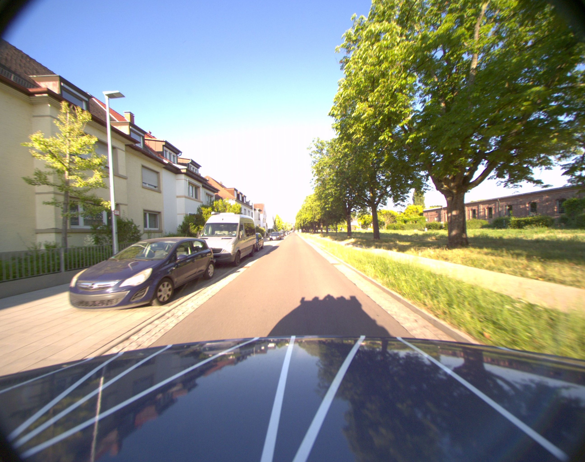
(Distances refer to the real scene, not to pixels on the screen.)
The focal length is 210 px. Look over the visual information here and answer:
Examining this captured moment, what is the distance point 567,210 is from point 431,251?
108ft

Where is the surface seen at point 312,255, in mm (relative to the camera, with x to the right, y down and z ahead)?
(1134, 1340, 12610)

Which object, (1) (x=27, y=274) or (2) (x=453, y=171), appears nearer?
(1) (x=27, y=274)

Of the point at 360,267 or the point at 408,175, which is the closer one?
the point at 360,267

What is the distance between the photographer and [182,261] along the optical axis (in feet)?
18.1

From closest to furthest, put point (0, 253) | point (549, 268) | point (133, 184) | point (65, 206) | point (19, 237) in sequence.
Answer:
point (549, 268) < point (0, 253) < point (19, 237) < point (65, 206) < point (133, 184)

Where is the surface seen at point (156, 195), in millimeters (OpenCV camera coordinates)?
(-10239, -2783, 15317)

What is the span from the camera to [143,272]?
442 centimetres

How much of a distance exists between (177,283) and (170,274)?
347 millimetres

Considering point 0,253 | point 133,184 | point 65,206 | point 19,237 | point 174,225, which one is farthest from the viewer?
point 174,225

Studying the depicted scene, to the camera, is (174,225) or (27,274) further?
(174,225)

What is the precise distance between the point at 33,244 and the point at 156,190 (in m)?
8.41

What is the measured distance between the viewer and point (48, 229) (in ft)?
26.5

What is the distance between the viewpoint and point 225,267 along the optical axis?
10.3 metres

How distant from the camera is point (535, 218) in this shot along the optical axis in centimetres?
2670

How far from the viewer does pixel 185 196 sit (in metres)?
18.1

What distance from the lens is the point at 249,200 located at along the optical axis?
50512mm

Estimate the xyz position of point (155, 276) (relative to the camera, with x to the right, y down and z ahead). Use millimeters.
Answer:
(-3003, 946, 4452)

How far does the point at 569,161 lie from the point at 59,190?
813 inches

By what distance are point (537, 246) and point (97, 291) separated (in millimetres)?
15824

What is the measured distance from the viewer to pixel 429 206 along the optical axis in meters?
75.5

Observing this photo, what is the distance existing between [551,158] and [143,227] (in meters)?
24.1

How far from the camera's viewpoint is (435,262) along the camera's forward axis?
7829 mm
